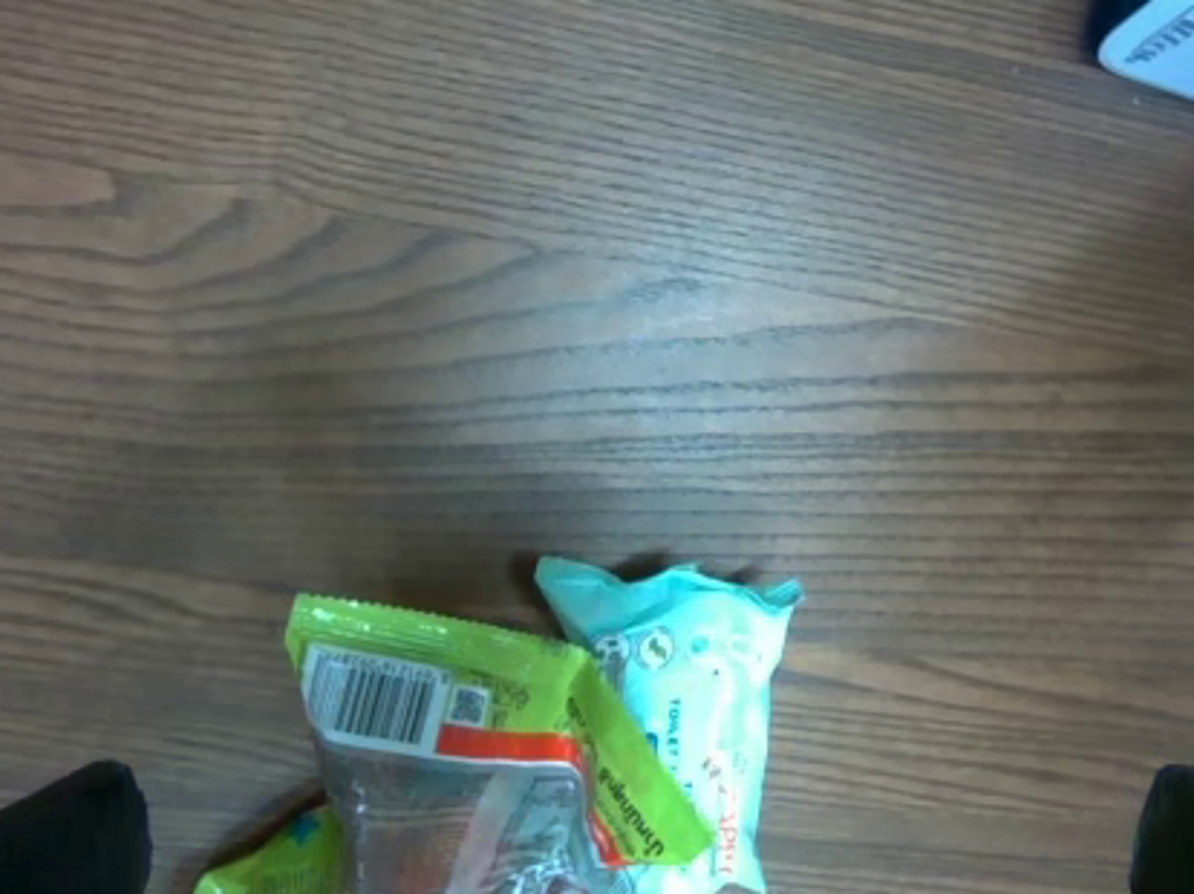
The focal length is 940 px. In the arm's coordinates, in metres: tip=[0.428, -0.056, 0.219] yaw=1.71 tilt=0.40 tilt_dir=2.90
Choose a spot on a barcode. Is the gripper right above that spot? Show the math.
Barcode: at (376, 696)
Where the gripper would land: (519, 528)
Gap right in the image ≈ -0.040 m
Gap up in the image ≈ -0.035 m
Image right, in the arm's axes = (cos(yaw), sin(yaw)) = (cos(1.71), sin(1.71)) = (-0.139, 0.990)
Image up, in the arm's axes = (-sin(yaw), cos(yaw)) = (-0.990, -0.139)
Move = gap right × image right + gap up × image up = -0.040 × (-0.139, 0.990) + (-0.035) × (-0.990, -0.139) = (0.040, -0.035) m
New position = tip + move = (0.428, -0.056) + (0.040, -0.035) = (0.468, -0.091) m
Length of the move = √(0.040² + (-0.035)²) = 0.053 m
Lined up (within 0.02 m)? 0.053 ≥ 0.02, so no
